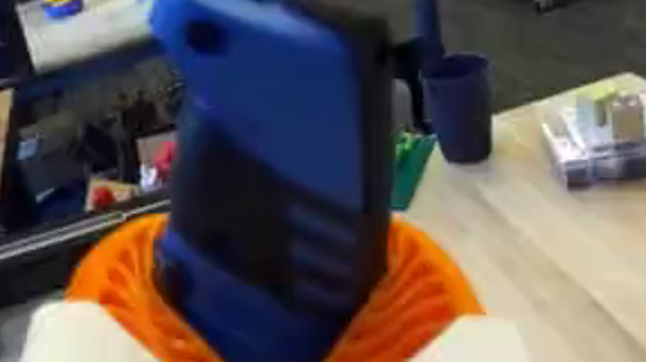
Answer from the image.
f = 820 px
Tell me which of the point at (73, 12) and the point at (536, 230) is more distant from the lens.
The point at (73, 12).
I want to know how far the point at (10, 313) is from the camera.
28 centimetres.
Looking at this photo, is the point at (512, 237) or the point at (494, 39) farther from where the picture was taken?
The point at (494, 39).
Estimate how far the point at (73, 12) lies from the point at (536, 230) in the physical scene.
199 centimetres.
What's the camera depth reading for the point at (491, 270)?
74 centimetres.
